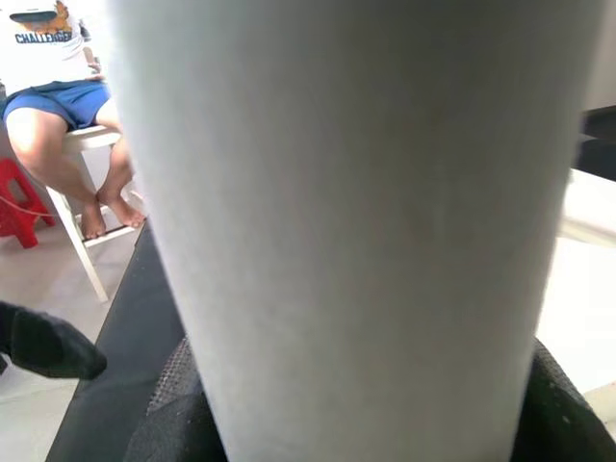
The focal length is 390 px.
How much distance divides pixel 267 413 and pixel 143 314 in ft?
1.052

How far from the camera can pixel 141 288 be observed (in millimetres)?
383

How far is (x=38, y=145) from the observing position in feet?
3.381

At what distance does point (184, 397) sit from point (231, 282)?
2.5 centimetres

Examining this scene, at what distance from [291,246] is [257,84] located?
0.066ft

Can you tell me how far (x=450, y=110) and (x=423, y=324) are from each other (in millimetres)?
29

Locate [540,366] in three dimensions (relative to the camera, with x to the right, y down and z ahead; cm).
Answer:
(4.1, 2.4, 6.8)

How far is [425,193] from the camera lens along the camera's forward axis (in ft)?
0.154

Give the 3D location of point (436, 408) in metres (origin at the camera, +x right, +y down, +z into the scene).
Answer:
(0.020, 0.028, 0.061)

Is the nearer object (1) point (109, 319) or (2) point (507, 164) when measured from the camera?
(2) point (507, 164)

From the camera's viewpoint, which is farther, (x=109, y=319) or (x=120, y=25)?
(x=109, y=319)

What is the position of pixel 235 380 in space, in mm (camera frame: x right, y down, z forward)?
(-12, 24, 62)

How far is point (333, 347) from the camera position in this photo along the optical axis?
0.056m

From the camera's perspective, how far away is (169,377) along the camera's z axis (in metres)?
0.068

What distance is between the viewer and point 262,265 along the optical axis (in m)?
0.052

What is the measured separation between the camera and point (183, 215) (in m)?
0.052

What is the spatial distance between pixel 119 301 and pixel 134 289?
2.0cm

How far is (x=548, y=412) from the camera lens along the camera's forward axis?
6.3 centimetres

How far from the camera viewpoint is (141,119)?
0.048 m
